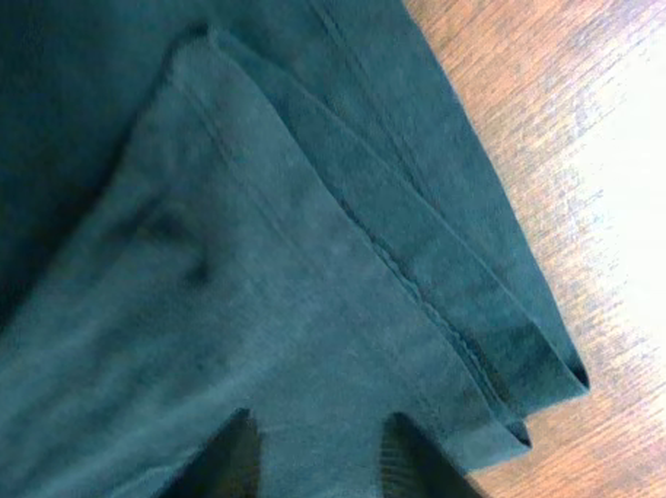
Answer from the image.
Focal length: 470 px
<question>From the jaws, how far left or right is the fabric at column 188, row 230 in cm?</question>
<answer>5.1 cm to the left</answer>
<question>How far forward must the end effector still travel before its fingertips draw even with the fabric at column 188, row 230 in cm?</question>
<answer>Approximately 9.8 cm</answer>
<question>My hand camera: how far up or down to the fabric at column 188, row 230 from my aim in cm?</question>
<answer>0.6 cm up</answer>
